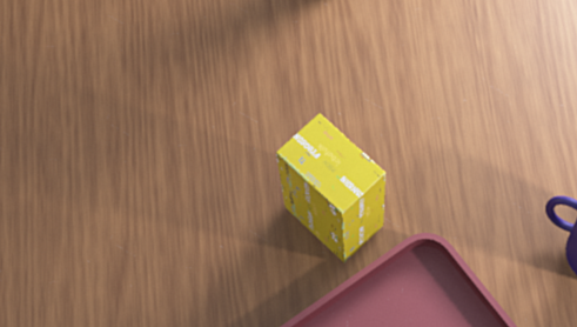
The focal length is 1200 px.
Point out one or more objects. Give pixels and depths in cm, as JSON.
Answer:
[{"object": "box", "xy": [331, 187], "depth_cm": 122.2}]

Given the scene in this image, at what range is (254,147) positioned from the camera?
55.80 inches

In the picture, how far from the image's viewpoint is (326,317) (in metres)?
1.328

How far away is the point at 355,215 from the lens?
1252 millimetres

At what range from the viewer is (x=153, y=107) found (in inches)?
56.92

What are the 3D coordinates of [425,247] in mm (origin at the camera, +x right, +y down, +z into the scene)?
(156, 96, 1352)

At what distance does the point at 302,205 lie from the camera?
4.308 ft

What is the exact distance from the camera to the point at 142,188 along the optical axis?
55.31 inches

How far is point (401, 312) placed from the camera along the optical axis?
1.324 metres

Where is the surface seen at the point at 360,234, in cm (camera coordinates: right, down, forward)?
(7.9, 7.9, 131.9)

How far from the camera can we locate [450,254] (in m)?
1.324
